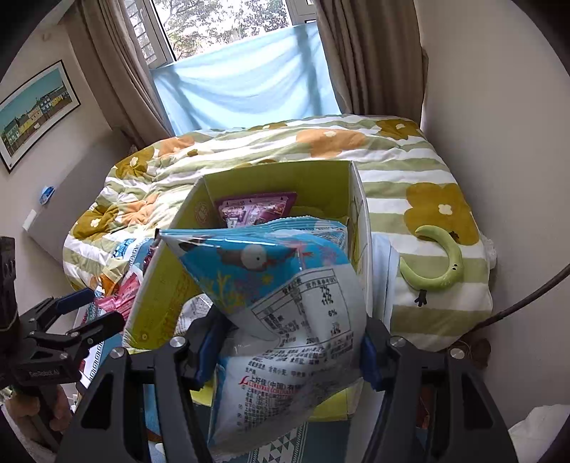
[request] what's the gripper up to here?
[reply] moving a packaged item at an open box
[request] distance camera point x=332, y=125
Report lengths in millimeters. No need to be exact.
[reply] 882 mm
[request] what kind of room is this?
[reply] It's a bedroom with a bed by the window.
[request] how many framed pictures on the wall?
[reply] There is one framed picture.
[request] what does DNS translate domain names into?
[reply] IP addresses
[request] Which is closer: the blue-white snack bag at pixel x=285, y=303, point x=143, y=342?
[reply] The blue-white snack bag at pixel x=285, y=303
